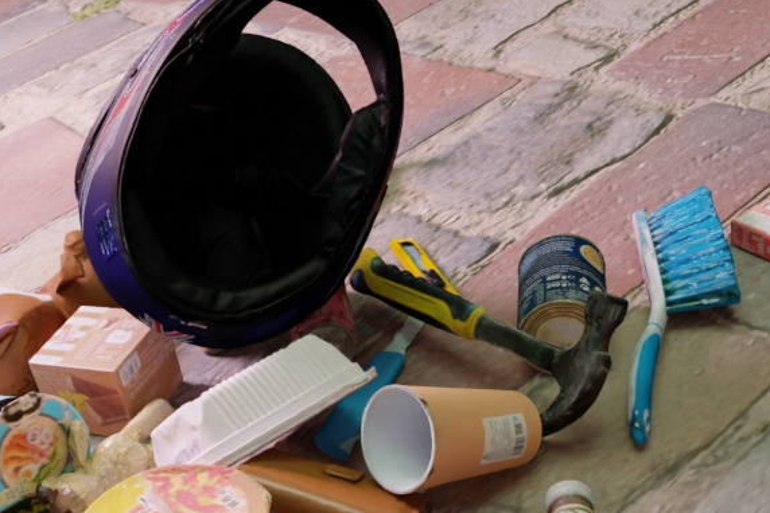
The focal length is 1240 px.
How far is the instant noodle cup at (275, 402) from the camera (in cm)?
96.3
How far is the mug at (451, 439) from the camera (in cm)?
91.2
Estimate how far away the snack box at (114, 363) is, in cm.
111.9
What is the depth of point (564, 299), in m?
1.008
